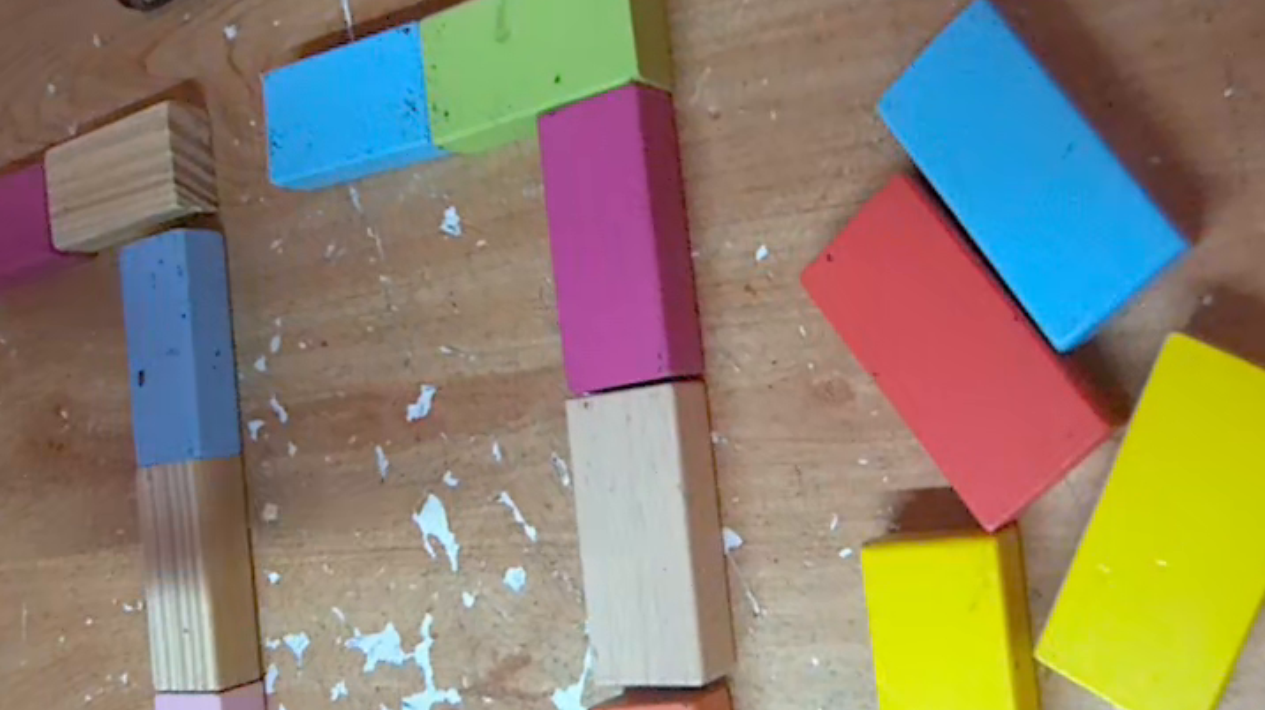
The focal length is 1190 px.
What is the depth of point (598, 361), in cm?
26.4
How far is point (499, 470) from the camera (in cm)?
29.7
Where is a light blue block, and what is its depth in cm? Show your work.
Position in the image: (347, 106)
Edges: (330, 51), (362, 177)
Size in pixels = sqrt((362 - 330)^2 + (177 - 51)^2) = 130 px
True size: about 3.2 cm
Distance = focal length * true size / size in pixels = 1190 * 3.2 / 130 = 29.3 cm
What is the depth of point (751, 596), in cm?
26.2
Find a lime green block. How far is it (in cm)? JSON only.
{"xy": [552, 39], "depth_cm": 26.9}
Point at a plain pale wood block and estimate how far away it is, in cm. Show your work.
Position in the image: (647, 534)
Edges: (579, 547), (721, 531)
Size in pixels = sqrt((721 - 579)^2 + (547 - 531)^2) = 143 px
True size: about 3.3 cm
Distance = focal length * true size / size in pixels = 1190 * 3.3 / 143 = 27.5 cm
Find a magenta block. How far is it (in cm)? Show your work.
Position in the image: (617, 239)
Edges: (550, 246), (689, 231)
Size in pixels = sqrt((689 - 550)^2 + (246 - 231)^2) = 140 px
True size: about 3.2 cm
Distance = focal length * true size / size in pixels = 1190 * 3.2 / 140 = 27.2 cm
